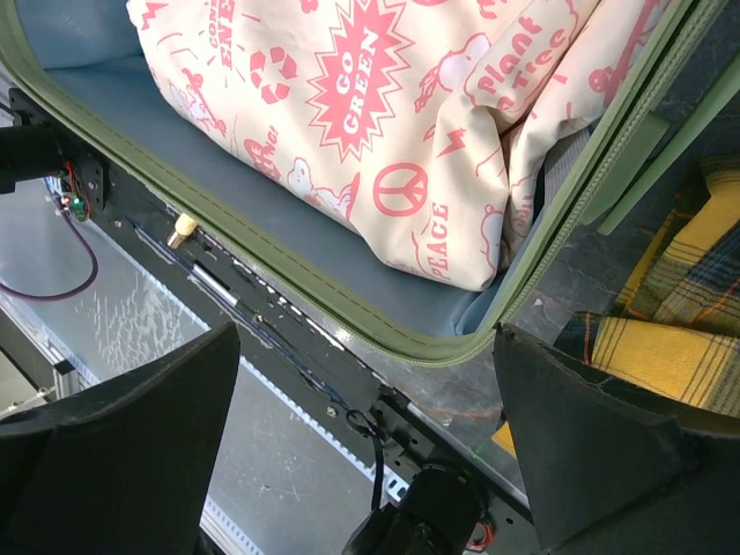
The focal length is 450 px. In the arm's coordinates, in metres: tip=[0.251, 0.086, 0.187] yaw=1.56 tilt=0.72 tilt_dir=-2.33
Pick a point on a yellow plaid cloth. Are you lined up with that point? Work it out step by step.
Yellow plaid cloth: pixel (668, 338)
Going straight down, the gripper lands at: (464, 249)
Error right in the picture ≈ 0.095 m
Error up in the picture ≈ -0.045 m
Picture right, in the arm's axes = (cos(yaw), sin(yaw)) = (cos(1.56), sin(1.56)) = (0.011, 1.000)
Picture up, in the arm's axes = (-sin(yaw), cos(yaw)) = (-1.000, 0.011)
Move = error right × picture right + error up × picture up = 0.095 × (0.011, 1.000) + (-0.045) × (-1.000, 0.011) = (0.046, 0.095) m
Target = tip + move = (0.251, 0.086) + (0.046, 0.095) = (0.297, 0.181) m
Length of the move = √(0.046² + 0.095²) = 0.106 m
Lined up (within 0.02 m)? 0.106 ≥ 0.02, so no
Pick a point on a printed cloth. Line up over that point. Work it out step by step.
Printed cloth: pixel (409, 116)
Going straight down, the gripper lands at: (464, 249)
Error right in the picture ≈ -0.038 m
Error up in the picture ≈ 0.059 m
Picture right, in the arm's axes = (cos(yaw), sin(yaw)) = (cos(1.56), sin(1.56)) = (0.011, 1.000)
Picture up, in the arm's axes = (-sin(yaw), cos(yaw)) = (-1.000, 0.011)
Move = error right × picture right + error up × picture up = -0.038 × (0.011, 1.000) + 0.059 × (-1.000, 0.011) = (-0.059, -0.037) m
Target = tip + move = (0.251, 0.086) + (-0.059, -0.037) = (0.192, 0.049) m
Length of the move = √((-0.059)² + (-0.037)²) = 0.070 m
Lined up before the move (within 0.02 m)? 0.070 ≥ 0.02, so no
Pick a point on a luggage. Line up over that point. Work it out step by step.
Luggage: pixel (71, 51)
Going straight down, the gripper lands at: (464, 249)
Error right in the picture ≈ -0.337 m
Error up in the picture ≈ 0.094 m
Picture right, in the arm's axes = (cos(yaw), sin(yaw)) = (cos(1.56), sin(1.56)) = (0.011, 1.000)
Picture up, in the arm's axes = (-sin(yaw), cos(yaw)) = (-1.000, 0.011)
Move = error right × picture right + error up × picture up = -0.337 × (0.011, 1.000) + 0.094 × (-1.000, 0.011) = (-0.098, -0.336) m
Target = tip + move = (0.251, 0.086) + (-0.098, -0.336) = (0.153, -0.250) m
Length of the move = √((-0.098)² + (-0.336)²) = 0.350 m
Lined up before the move (within 0.02 m)? 0.350 ≥ 0.02, so no
